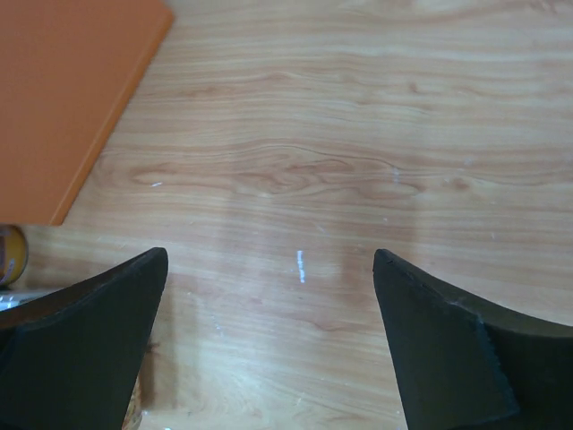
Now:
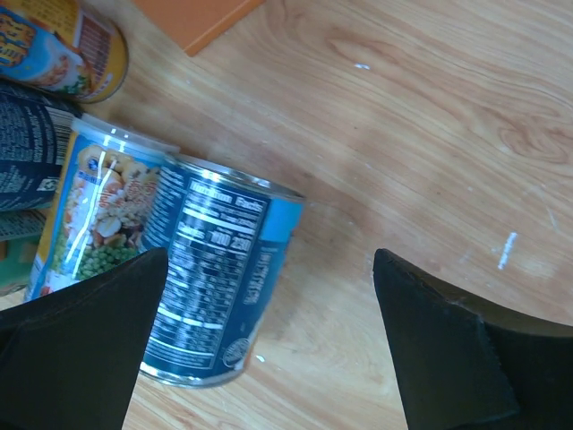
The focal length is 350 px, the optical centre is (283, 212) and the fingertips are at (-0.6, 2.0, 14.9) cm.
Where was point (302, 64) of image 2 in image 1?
[122, 200]
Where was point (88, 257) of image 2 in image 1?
out of view
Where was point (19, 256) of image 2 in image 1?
out of view
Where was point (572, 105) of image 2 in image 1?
[293, 145]
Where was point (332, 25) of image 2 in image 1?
[131, 168]
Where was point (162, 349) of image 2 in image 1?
out of view
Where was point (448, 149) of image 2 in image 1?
[228, 212]
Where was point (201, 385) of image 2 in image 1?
out of view
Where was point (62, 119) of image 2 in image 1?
out of view
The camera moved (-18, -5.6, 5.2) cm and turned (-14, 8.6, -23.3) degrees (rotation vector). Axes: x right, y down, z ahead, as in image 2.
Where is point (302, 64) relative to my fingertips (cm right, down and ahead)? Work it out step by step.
In image 1: (122, 200)
Lens distortion: small
Corrected for the turn = (122, 200) rotated by (14, -8.6, 23.3) degrees = (81, 23)
Disparity in x = 81 - 302 = -221 px
Pixels from centre = 81 - 283 = -202 px
Depth = (focal length * move right - pixels from centre * move ahead) / disparity = (350 * (-18) - (-202) * 5.2) / (-221) = (-6300 - (-1050.4)) / (-221) = -5249.6 / (-221) = 23.8 cm
Right of the camera = (x - centre x) * depth / focal length = (302 - 283) * 23.8 / 350 = 1.3 cm
Down from the camera = (y - centre y) * depth / focal length = (64 - 212) * 23.8 / 350 = -10.1 cm
Offset = (right, down, depth) - fingertips = (1.3, -10.1, 23.8) - (-0.6, 2.0, 14.9) = (1.9, -12.1, 8.9) cm
Between the fingers? no
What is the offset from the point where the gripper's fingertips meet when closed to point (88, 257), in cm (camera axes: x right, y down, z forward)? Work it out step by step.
In image 1: out of view, so can't triangulate
Depth by eye ~ 19.8 cm
Right of the camera ~ -11.2 cm
Down from the camera ~ 2.6 cm
Offset = (right, down, depth) - fingertips = (-11.2, 2.6, 19.8) - (-0.6, 2.0, 14.9) = (-10.6, 0.6, 4.9) cm
Between the fingers? no
